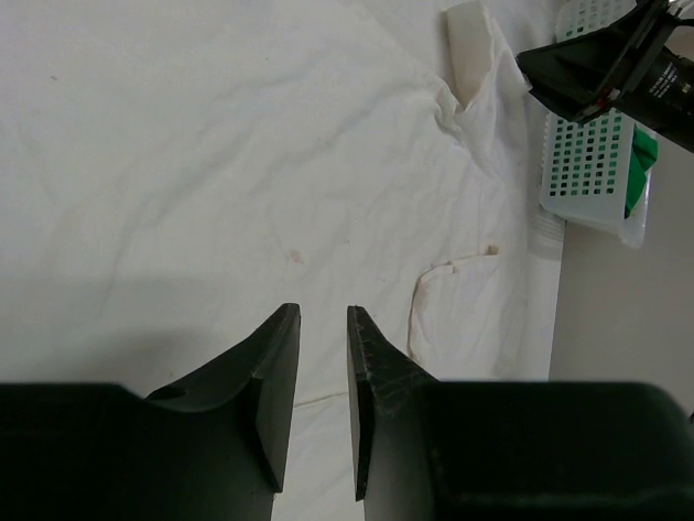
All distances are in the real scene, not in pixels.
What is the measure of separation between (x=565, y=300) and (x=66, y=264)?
2.454 ft

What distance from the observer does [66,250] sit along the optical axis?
153 mm

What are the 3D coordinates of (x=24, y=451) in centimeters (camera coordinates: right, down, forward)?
(-2.3, 1.4, 3.0)

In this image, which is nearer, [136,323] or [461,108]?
[136,323]

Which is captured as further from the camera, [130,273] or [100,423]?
[130,273]

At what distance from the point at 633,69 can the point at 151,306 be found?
0.453 meters

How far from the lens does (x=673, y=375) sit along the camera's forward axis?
2.068 ft

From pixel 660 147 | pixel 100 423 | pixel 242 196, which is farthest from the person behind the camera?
pixel 660 147

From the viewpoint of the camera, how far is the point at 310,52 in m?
0.237

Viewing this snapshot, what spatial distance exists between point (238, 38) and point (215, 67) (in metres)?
0.021

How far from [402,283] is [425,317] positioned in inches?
1.88

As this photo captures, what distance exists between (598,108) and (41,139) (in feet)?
1.521

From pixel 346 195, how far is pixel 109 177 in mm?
142

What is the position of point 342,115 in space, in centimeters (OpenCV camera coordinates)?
(-0.3, -8.8, 26.2)

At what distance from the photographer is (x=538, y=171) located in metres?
0.569

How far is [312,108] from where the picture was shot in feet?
0.795

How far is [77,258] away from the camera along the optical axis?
0.511 feet

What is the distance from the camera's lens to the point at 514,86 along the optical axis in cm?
46.1

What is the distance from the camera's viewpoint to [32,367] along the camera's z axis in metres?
0.147

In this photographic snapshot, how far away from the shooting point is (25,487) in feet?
0.095

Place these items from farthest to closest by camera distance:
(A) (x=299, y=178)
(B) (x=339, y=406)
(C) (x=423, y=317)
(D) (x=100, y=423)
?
(C) (x=423, y=317) → (B) (x=339, y=406) → (A) (x=299, y=178) → (D) (x=100, y=423)

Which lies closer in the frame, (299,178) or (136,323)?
(136,323)

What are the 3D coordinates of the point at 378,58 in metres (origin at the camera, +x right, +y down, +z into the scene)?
(0.021, -0.132, 0.285)
